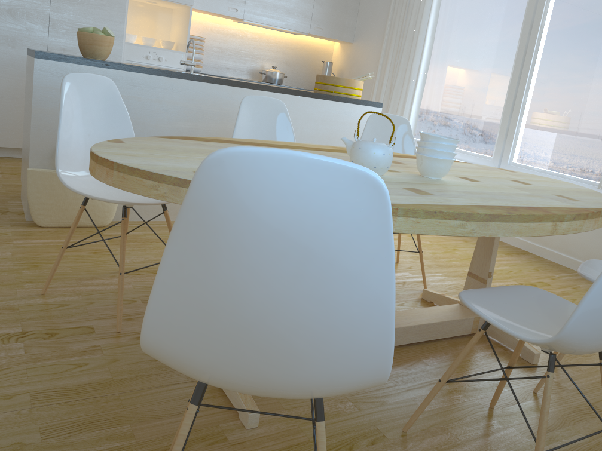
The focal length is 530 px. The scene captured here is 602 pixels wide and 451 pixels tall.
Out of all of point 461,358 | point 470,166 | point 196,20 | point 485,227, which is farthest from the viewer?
point 196,20

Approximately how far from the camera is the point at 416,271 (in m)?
3.22

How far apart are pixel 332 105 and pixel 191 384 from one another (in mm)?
2548

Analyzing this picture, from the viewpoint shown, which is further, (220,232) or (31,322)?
(31,322)

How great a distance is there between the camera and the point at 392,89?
5.28 meters

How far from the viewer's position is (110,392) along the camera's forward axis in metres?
1.63

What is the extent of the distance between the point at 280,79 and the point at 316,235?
5345mm

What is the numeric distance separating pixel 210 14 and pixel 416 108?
233cm

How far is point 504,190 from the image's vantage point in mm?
1939

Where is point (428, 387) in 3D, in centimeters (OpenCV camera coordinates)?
(46, 58, 195)

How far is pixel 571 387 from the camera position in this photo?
2115 millimetres

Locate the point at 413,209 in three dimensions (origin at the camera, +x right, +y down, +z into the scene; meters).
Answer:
(0.29, -0.04, 1.34)

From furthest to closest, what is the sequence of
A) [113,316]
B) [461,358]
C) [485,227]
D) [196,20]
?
[196,20] > [113,316] > [461,358] > [485,227]

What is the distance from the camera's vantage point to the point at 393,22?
17.5 ft

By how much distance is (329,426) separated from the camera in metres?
1.64

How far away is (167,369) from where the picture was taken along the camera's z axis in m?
1.80

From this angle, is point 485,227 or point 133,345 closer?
point 485,227

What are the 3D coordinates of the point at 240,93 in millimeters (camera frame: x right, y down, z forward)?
(-399, -864, 3417)

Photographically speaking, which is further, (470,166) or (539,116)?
(539,116)

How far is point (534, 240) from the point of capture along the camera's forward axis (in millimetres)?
4084

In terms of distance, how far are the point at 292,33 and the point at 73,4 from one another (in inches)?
95.0

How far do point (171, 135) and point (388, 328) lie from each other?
2.69 meters

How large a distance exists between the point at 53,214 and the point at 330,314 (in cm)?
256
